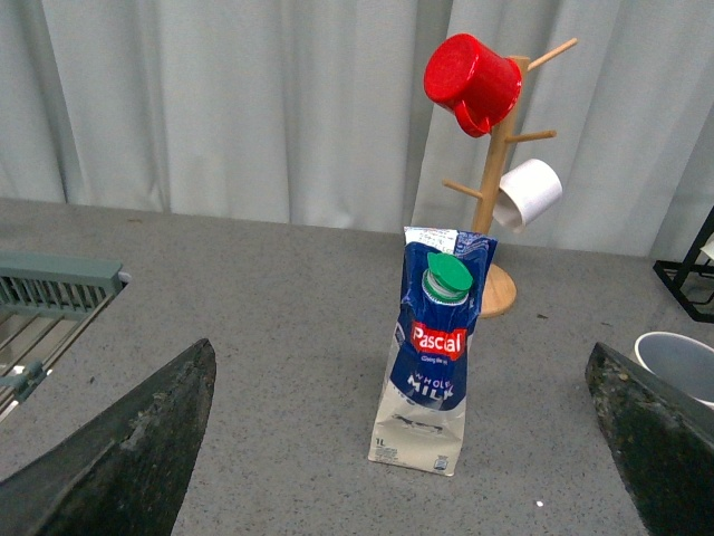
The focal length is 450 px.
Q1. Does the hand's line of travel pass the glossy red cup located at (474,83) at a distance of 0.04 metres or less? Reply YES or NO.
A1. NO

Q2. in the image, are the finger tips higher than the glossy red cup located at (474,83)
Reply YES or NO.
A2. NO

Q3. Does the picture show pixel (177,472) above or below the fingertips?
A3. below

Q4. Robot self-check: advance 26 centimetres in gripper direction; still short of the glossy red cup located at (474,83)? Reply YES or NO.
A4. YES

